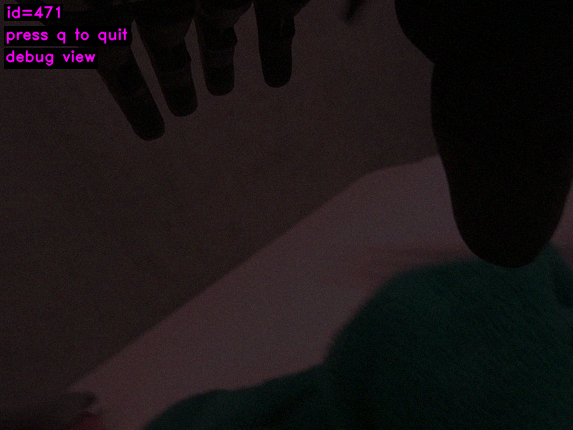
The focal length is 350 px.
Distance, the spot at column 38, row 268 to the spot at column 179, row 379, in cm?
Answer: Approximately 31.3 centimetres.
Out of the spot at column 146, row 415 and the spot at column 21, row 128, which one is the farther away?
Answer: Probably the spot at column 21, row 128.
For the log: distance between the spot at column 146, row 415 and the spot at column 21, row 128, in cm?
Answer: They're about 47.0 centimetres apart.
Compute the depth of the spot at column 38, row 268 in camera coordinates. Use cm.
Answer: 55.2 centimetres, roughly.
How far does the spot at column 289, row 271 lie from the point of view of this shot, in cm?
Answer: Maybe 58.1 centimetres.
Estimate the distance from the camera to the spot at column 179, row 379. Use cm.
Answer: Its depth is about 42.7 centimetres.
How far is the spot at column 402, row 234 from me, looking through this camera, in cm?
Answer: Maybe 51.7 centimetres.
